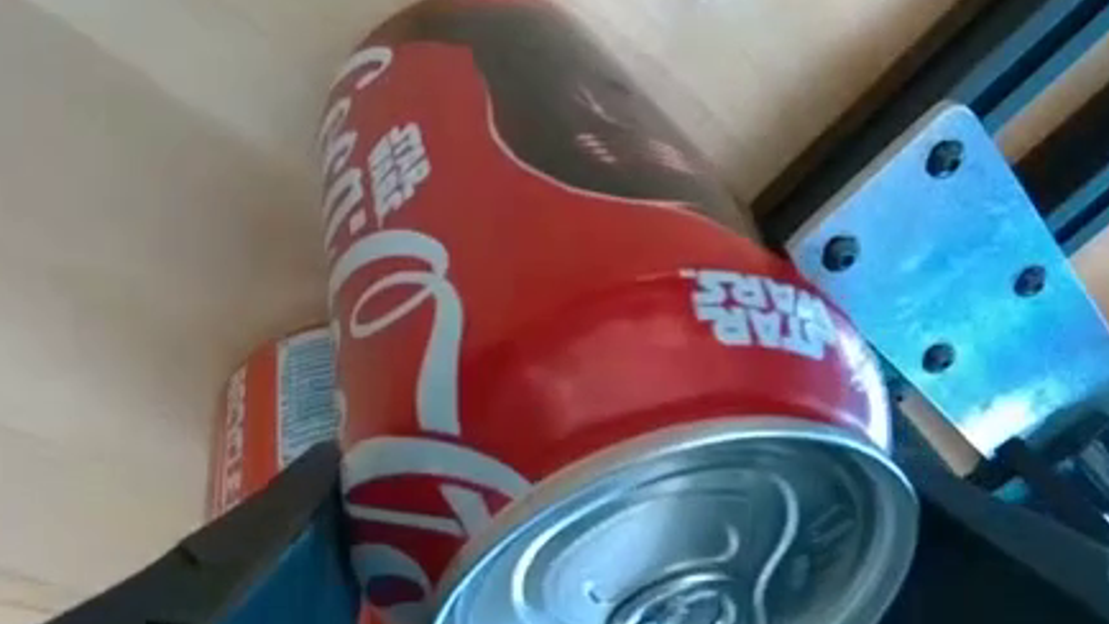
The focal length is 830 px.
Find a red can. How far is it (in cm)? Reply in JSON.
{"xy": [581, 505], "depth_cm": 7.8}
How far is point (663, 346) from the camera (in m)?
0.08
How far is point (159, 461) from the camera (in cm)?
21.3
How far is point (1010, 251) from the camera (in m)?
0.20
